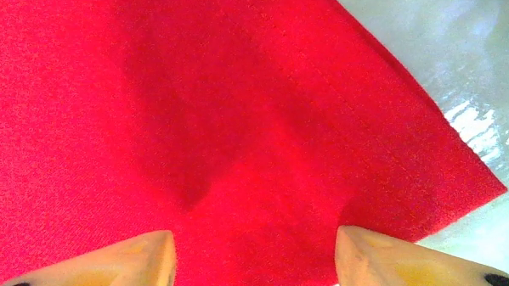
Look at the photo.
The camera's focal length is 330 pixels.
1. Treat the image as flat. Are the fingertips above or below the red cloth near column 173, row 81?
below
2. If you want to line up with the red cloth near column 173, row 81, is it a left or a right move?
left
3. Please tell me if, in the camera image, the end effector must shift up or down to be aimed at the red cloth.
up
